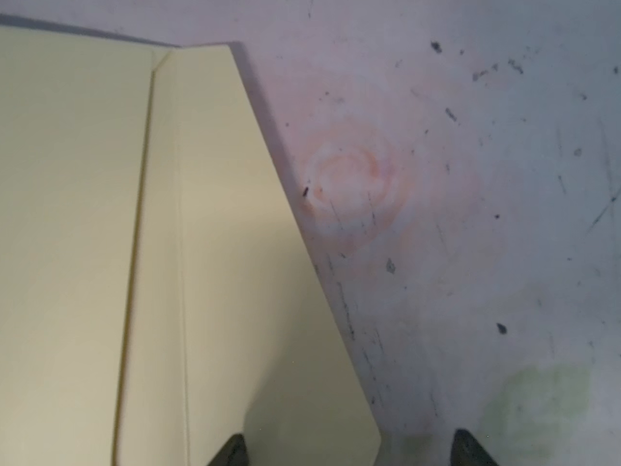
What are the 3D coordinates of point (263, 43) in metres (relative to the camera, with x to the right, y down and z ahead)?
(-0.013, -0.053, 0.106)

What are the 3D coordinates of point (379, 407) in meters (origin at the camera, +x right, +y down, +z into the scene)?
(0.022, 0.051, 0.096)

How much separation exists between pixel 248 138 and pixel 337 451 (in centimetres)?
9.3

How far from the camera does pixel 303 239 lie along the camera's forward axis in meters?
0.10

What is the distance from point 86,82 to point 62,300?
59 mm

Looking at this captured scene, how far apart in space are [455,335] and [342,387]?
39 millimetres

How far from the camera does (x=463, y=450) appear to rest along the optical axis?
7.6cm

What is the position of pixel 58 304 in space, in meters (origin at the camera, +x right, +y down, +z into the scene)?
(-0.071, 0.020, 0.100)

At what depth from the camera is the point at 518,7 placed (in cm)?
10.5

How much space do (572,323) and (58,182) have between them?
16.2 centimetres

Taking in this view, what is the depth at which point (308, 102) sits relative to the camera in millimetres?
104

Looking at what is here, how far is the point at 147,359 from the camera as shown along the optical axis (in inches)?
3.85

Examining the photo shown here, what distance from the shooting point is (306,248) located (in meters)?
0.10

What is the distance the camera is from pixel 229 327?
9.8cm

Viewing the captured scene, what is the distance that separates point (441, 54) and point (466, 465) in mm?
111

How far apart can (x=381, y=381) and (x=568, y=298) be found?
0.07 metres

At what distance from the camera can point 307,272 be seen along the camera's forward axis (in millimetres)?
100

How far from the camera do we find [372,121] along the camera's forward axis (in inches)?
4.07
